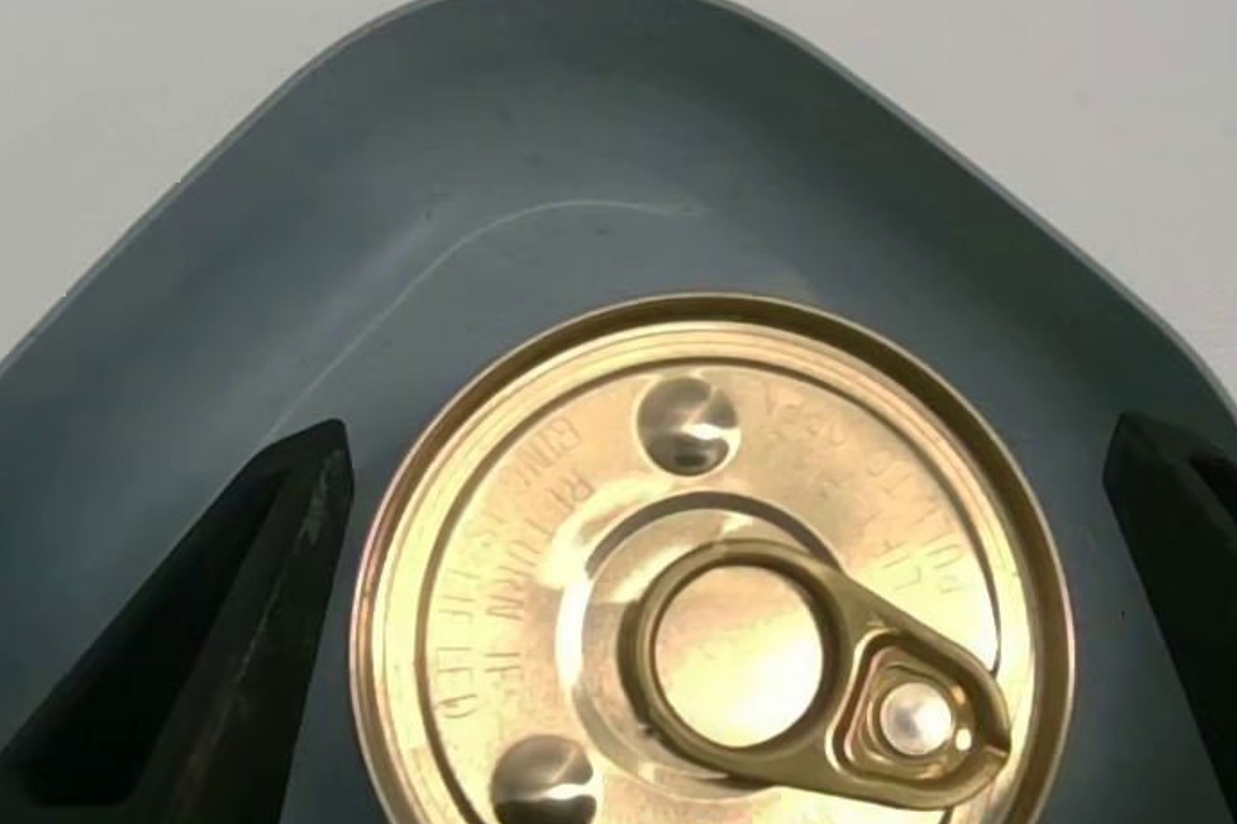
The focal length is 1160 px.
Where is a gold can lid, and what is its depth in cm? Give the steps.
Position in the image: (714, 637)
Edge pixels: (353, 658), (1069, 658)
Size in the image = 1069 - 353 = 716 px
Real size ~ 7.0 cm
Distance = focal length * real size / size in the image = 1160 * 7.0 / 716 = 11.3 cm
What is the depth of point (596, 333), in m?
0.115
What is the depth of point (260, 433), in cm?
14.6
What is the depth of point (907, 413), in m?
0.116
